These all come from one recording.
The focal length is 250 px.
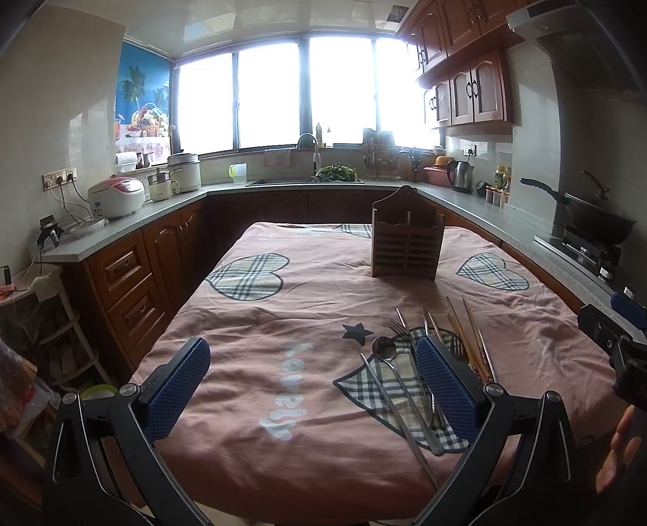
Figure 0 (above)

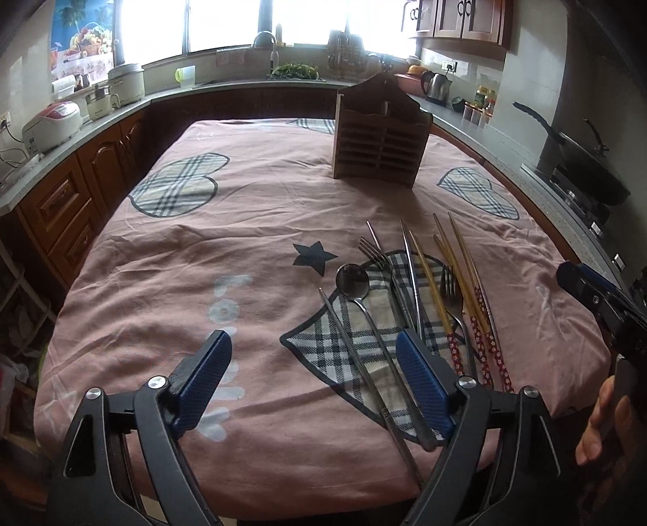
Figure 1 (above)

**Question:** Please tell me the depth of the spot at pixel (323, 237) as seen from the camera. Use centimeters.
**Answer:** 28 centimeters.

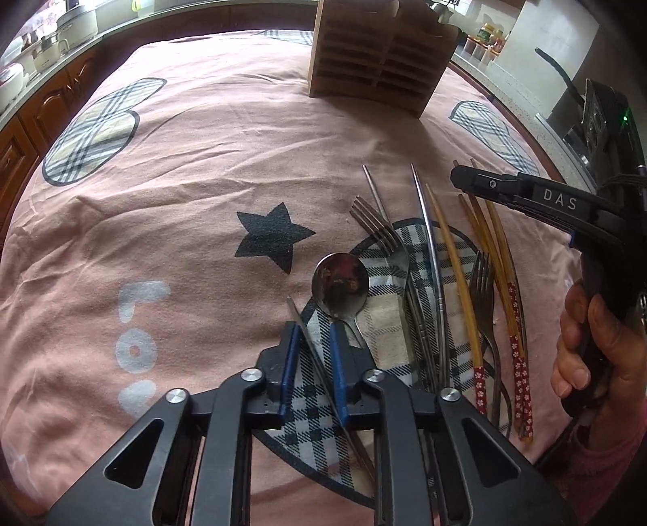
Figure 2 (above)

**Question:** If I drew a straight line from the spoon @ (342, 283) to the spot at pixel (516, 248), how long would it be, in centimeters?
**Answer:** 19 centimeters.

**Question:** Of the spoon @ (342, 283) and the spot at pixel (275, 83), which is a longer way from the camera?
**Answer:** The spot at pixel (275, 83).

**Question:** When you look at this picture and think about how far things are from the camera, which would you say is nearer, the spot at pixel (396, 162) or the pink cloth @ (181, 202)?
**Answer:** The pink cloth @ (181, 202).

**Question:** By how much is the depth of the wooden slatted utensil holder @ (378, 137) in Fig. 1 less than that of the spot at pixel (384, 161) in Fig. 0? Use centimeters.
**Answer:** 144 centimeters.

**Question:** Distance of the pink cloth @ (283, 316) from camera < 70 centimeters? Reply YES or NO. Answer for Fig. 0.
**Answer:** YES.

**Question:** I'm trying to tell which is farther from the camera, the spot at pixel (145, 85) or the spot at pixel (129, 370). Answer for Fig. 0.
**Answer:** The spot at pixel (145, 85).

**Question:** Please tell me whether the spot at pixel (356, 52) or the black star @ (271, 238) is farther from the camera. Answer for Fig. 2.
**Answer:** The spot at pixel (356, 52).

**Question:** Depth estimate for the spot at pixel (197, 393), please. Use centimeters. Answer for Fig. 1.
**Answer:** 7 centimeters.

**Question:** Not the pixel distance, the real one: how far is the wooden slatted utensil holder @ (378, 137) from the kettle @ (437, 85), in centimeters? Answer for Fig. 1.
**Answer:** 142 centimeters.

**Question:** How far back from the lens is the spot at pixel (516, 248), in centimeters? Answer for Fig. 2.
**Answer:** 18 centimeters.

